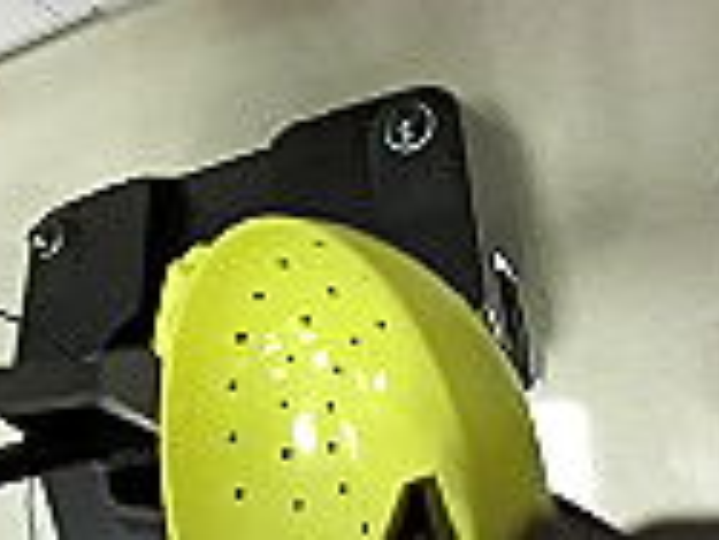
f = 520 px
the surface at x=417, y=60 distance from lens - 0.862 meters
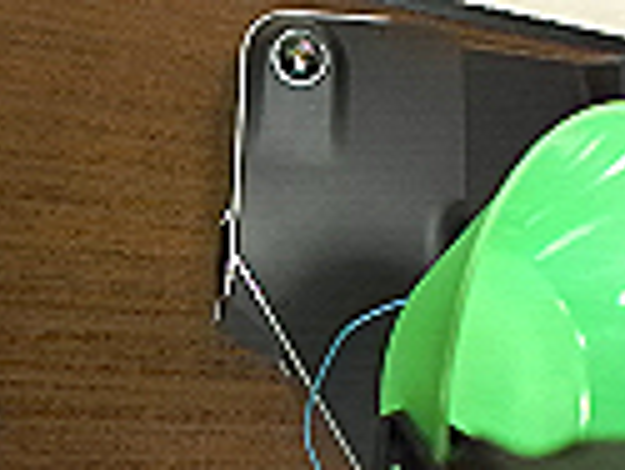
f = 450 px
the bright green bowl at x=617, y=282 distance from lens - 0.192 meters
